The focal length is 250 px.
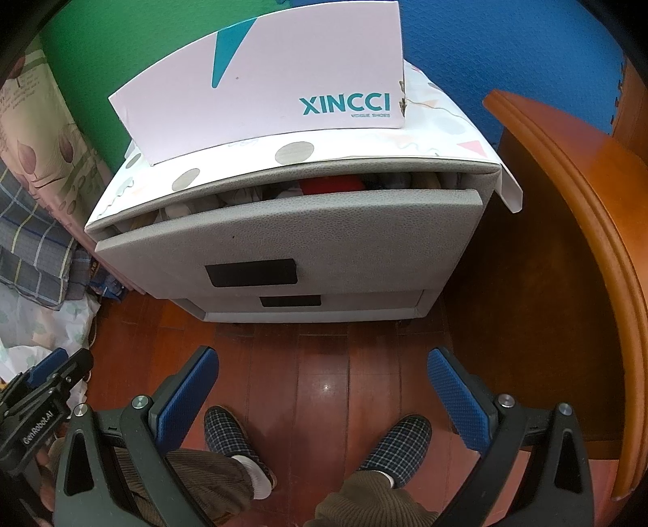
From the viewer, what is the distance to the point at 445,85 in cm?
39.0

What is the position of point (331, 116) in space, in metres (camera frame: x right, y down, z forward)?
(0.007, -0.131, 0.176)

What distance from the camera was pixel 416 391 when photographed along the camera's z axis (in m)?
0.472

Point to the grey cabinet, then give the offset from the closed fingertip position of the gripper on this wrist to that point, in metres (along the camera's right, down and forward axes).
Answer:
[324, 243], offset (0.001, -0.065, 0.086)

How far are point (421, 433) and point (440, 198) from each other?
43.9 cm

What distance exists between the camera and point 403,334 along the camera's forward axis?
1.759ft

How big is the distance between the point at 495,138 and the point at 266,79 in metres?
0.631

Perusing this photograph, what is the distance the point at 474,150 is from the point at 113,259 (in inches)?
16.37

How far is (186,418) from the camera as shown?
0.071 m

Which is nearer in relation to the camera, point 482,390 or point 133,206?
point 482,390

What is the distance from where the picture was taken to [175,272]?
0.266m

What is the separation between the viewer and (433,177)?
0.229 metres

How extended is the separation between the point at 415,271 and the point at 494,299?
17.5cm

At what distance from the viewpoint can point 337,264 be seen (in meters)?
0.245

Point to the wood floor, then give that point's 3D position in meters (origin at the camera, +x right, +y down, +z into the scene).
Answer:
(324, 364), at (0.004, 0.197, 0.534)

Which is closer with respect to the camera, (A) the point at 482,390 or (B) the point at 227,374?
(A) the point at 482,390

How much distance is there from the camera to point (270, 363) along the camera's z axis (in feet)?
1.813

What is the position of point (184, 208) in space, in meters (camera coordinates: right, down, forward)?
(-0.155, -0.076, 0.246)
